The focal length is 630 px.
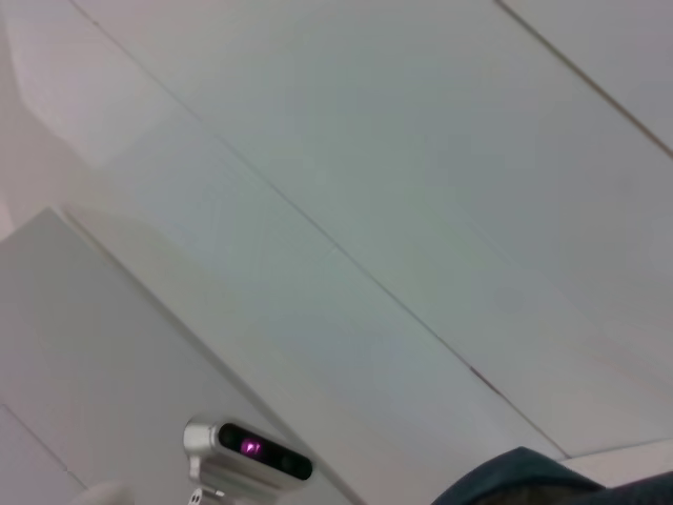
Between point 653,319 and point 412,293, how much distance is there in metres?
0.24

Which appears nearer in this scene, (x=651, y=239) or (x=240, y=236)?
(x=651, y=239)

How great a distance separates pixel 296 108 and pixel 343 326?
31.7cm

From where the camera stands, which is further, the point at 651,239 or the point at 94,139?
the point at 94,139

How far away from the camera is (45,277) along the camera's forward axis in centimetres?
129.9

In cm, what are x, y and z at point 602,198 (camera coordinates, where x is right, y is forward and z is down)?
(18.3, 45.4, -4.0)

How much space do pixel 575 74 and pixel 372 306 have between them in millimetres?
386

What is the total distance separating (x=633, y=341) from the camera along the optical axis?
52.4 cm

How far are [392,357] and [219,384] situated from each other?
630 millimetres

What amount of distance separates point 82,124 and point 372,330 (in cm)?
52.5

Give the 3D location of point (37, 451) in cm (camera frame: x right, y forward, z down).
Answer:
(-58.1, 122.1, 37.5)

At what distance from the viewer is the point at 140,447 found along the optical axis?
1256 millimetres

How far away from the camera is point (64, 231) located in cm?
132.8

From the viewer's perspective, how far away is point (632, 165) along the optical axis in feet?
1.40

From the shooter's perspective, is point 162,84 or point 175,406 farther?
point 175,406

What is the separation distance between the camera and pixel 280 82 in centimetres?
58.9

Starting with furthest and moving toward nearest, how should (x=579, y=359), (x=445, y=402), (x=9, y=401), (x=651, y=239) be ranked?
(x=9, y=401)
(x=445, y=402)
(x=579, y=359)
(x=651, y=239)

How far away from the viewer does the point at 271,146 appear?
0.66 m

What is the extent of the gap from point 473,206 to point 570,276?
3.75 inches

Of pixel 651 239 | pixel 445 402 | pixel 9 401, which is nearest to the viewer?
pixel 651 239

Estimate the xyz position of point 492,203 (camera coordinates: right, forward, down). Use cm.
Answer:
(12.1, 51.9, -4.1)

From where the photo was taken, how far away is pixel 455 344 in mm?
677

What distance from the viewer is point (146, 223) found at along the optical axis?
100.8 centimetres
